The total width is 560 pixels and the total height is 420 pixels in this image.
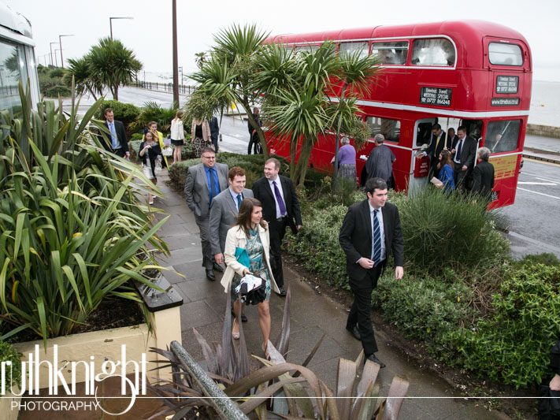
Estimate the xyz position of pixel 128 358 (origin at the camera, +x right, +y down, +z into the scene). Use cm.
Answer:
(-137, 134, 432)

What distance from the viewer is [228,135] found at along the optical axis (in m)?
25.2

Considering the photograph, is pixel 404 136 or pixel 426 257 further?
pixel 404 136

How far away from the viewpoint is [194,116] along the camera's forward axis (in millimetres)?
9851

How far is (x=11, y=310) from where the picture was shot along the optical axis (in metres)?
3.96

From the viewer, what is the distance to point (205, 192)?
6.64 meters

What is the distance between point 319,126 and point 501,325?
197 inches

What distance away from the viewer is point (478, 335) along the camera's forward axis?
462 centimetres

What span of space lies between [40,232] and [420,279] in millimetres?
4156

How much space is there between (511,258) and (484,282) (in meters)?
1.05

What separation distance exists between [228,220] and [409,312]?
233 cm

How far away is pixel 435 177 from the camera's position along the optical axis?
10.4 meters

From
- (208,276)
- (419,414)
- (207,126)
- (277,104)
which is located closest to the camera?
(419,414)

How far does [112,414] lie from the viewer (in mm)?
3725

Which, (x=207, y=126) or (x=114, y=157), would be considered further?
(x=207, y=126)

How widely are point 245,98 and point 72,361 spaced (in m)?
7.41

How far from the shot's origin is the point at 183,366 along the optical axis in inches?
79.3

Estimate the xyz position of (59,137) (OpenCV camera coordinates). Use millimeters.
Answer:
(-2225, -731, 4836)

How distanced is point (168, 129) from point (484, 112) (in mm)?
11542

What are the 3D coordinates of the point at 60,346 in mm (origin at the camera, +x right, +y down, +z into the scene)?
(-1841, 1142, 4016)

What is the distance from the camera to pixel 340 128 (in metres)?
9.56

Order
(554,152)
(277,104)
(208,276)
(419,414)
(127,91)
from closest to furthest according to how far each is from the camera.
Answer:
(419,414)
(208,276)
(277,104)
(554,152)
(127,91)

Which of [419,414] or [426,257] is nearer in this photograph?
[419,414]
